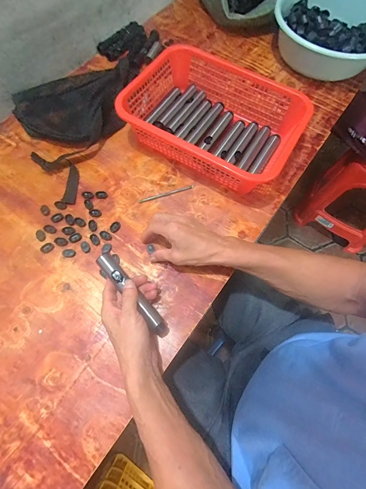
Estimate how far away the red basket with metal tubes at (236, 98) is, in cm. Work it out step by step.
Endpoints: (134, 78), (289, 157)
Actual span ≈ 36.2 cm
Apparent span = sqrt((289 - 134)^2 + (157 - 78)^2) = 174 px
Focal length ≈ 260 px
Distance from the camera = focal length * actual span / apparent span = 260 * 36.2 / 174 = 54.1 cm
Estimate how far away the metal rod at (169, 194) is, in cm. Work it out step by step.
Endpoints: (138, 202), (194, 186)
Actual span ≈ 11.6 cm
Apparent span = sqrt((194 - 138)^2 + (202 - 186)^2) = 58 px
Distance from the camera = focal length * actual span / apparent span = 260 * 11.6 / 58 = 52.0 cm
